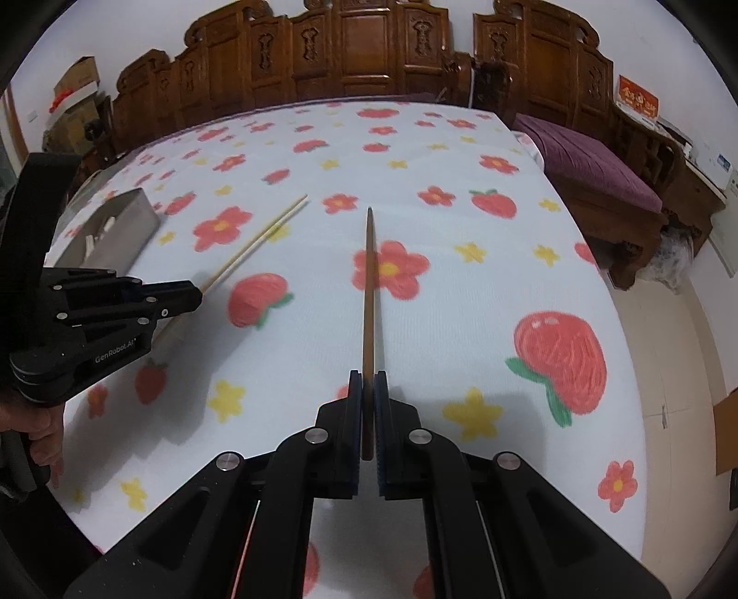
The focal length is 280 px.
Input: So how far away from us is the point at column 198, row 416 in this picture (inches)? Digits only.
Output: 5.7
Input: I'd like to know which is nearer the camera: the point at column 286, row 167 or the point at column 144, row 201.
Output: point at column 144, row 201
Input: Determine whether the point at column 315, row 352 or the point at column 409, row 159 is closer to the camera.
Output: point at column 315, row 352
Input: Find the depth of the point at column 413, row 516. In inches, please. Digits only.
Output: 4.4
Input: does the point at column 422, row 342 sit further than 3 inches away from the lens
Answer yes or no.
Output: yes
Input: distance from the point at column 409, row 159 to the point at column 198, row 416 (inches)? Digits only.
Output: 13.3
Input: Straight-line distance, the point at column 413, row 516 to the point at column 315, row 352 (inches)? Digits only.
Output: 4.3
